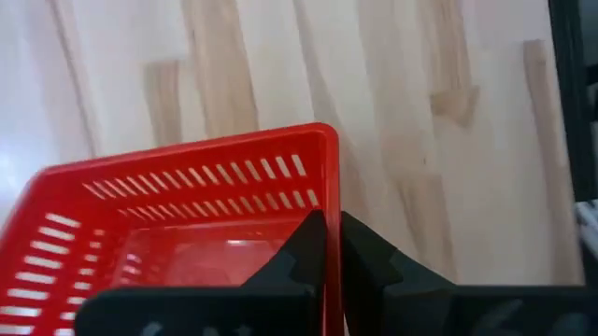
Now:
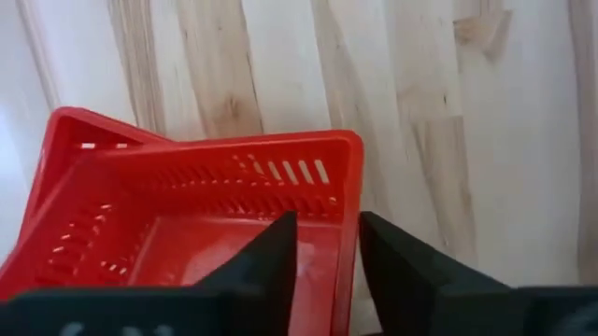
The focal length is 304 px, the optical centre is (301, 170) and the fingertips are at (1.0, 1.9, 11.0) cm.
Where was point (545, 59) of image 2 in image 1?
[510, 126]
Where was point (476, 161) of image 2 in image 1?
[456, 214]
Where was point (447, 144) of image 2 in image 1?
[428, 198]
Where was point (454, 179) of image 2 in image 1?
[437, 230]
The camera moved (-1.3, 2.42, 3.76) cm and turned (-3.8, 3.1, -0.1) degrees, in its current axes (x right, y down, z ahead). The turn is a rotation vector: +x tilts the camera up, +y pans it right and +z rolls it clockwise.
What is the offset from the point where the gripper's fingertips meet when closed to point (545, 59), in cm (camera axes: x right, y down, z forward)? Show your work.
Match in image 1: (510, 126)
Lens distortion: small
Without the rotation = (510, 126) rotated by (3.8, -3.1, 0.1) degrees = (489, 107)
Disparity in x = 489 - 545 = -56 px
Pixels from centre = 489 - 301 = 188 px
Depth = (focal length · move right - pixels from centre · move ahead) / disparity = (304 · (-1.3) - 188 · 3.76) / (-56) = (-395.2 - 706.88) / (-56) = -1102.08 / (-56) = 19.7 cm
Right of the camera ≈ 16.1 cm
Down from the camera ≈ -7.3 cm
Offset = (right, down, depth) - fingertips = (16.1, -7.3, 19.7) - (1.0, 1.9, 11.0) = (15.1, -9.2, 8.7) cm
Would closing now pinch that exact spot? no
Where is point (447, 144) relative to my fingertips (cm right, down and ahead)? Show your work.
Match in image 1: (428, 198)
Lens distortion: small
Without the rotation = (428, 198) rotated by (3.8, -3.1, 0.1) degrees = (409, 178)
Disparity in x = 409 - 447 = -38 px
Pixels from centre = 409 - 301 = 108 px
Depth = (focal length · move right - pixels from centre · move ahead) / disparity = (304 · (-1.3) - 108 · 3.76) / (-38) = (-395.2 - 406.08) / (-38) = -801.28 / (-38) = 21.1 cm
Right of the camera = (x - centre x) · depth / focal length = (447 - 301) · 21.1 / 304 = 10.1 cm
Down from the camera = (y - centre y) · depth / focal length = (144 - 170) · 21.1 / 304 = -1.8 cm
Offset = (right, down, depth) - fingertips = (10.1, -1.8, 21.1) - (1.0, 1.9, 11.0) = (9.1, -3.7, 10.1) cm
Would closing now pinch that exact spot? no
